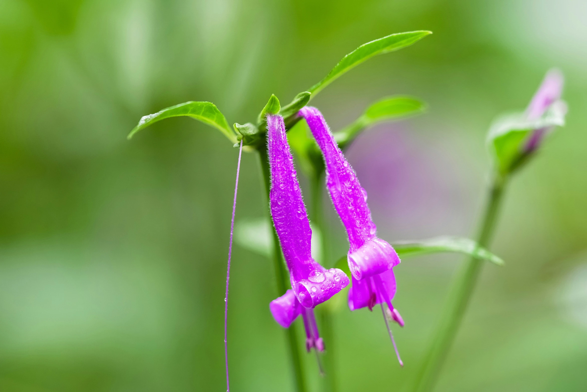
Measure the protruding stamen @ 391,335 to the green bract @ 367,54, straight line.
1.9 inches.
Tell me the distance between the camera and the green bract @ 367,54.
4.3 inches.
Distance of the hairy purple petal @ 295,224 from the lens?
4.3 inches.
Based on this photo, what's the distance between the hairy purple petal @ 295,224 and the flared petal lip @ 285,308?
0.6 inches.
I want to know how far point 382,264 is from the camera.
4.1 inches.
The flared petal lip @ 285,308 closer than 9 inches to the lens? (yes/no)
Yes.
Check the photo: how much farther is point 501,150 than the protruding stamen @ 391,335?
1.9 inches.
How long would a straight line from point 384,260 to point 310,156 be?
1.4 inches.
